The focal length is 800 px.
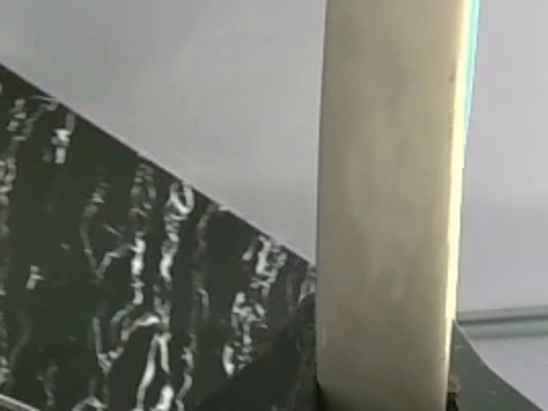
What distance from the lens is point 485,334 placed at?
99.2 cm

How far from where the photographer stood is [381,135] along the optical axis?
8.4cm

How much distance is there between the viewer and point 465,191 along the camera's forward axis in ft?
2.21

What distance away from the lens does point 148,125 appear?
63.8 centimetres

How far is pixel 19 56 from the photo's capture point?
0.57 meters

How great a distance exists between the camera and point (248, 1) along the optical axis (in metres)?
0.47

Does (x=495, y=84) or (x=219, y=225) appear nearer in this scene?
(x=495, y=84)

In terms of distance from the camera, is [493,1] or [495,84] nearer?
[493,1]

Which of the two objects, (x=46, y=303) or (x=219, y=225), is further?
(x=219, y=225)

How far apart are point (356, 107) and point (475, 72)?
0.45 m

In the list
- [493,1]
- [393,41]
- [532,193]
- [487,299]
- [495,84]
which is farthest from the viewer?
[487,299]

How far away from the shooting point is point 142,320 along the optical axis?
0.65m

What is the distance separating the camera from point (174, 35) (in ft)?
1.71

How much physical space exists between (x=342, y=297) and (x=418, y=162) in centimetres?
1.8

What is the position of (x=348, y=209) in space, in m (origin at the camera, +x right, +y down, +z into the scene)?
(0.008, 0.000, 0.087)

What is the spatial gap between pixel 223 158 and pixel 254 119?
0.262 feet

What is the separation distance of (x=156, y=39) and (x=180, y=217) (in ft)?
0.72

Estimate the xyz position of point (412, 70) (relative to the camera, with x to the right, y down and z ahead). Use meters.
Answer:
(0.014, -0.014, 0.081)

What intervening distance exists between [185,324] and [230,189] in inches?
4.99

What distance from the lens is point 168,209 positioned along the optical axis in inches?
27.56

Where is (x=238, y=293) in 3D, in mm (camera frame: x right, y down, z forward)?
(-32, 83, 764)

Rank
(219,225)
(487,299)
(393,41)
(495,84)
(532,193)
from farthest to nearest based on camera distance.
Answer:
(487,299)
(219,225)
(532,193)
(495,84)
(393,41)

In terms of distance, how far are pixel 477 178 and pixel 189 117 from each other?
0.780 feet
